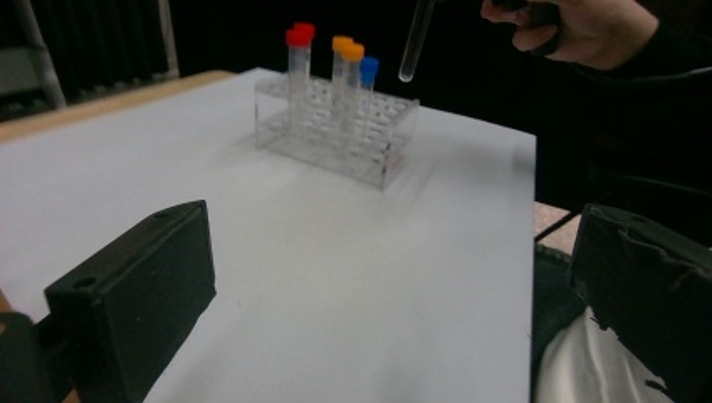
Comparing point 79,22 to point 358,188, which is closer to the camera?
point 358,188

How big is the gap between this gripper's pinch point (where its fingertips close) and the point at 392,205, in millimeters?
233

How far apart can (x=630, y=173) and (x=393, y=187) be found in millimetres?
247

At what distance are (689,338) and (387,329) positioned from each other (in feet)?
0.584

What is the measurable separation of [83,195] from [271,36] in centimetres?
107.9

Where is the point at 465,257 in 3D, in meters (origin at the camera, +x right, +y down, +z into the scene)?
(0.088, 0.044, 0.292)

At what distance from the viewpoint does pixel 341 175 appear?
379 millimetres

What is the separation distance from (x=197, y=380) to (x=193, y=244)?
144mm

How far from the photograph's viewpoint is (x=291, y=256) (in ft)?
0.886

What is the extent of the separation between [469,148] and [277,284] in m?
0.333

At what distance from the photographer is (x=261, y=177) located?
35.9cm

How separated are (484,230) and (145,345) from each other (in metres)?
0.304

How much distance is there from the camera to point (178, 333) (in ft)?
0.235

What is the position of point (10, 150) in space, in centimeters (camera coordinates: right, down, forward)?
(-33.2, -5.0, 34.8)

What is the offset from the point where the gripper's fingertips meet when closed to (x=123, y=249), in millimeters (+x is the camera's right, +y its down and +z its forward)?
(-50, 6, -49)

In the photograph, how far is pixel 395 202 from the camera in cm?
34.8

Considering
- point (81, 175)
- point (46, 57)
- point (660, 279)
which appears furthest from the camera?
point (46, 57)

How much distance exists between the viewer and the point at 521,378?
20.7cm

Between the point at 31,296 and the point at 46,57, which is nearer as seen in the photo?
the point at 31,296

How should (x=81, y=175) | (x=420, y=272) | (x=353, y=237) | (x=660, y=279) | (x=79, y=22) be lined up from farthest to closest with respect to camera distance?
1. (x=79, y=22)
2. (x=81, y=175)
3. (x=353, y=237)
4. (x=420, y=272)
5. (x=660, y=279)

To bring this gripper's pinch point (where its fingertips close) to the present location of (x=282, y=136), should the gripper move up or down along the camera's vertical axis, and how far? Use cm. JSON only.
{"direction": "up", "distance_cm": 7.2}

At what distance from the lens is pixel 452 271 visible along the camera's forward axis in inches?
10.92

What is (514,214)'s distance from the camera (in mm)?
355

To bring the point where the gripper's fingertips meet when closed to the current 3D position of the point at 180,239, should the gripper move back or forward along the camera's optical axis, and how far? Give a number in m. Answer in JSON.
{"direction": "back", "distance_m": 0.039}

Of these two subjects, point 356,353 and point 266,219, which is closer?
point 356,353

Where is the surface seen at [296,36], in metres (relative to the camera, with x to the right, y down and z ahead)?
(-0.055, -0.154, 0.337)

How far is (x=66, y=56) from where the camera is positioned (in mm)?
1892
